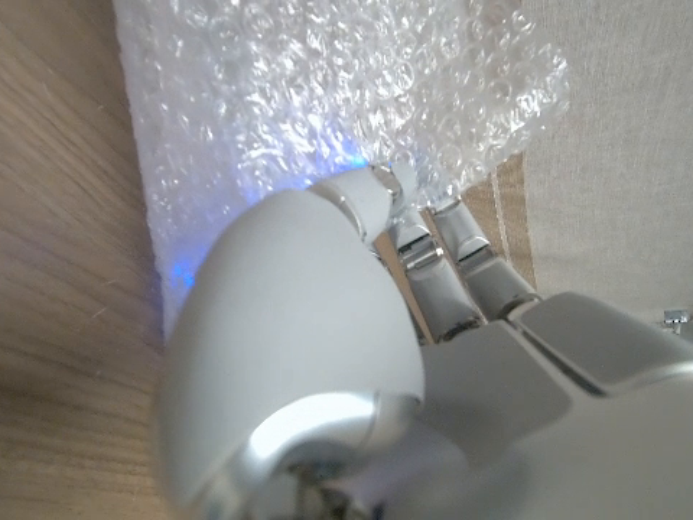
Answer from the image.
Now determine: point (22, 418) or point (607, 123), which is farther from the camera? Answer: point (607, 123)
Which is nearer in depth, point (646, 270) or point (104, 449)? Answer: point (104, 449)
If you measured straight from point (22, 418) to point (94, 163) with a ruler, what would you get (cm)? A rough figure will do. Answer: 11 cm
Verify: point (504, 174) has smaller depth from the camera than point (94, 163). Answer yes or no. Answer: no
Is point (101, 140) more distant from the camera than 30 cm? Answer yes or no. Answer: no
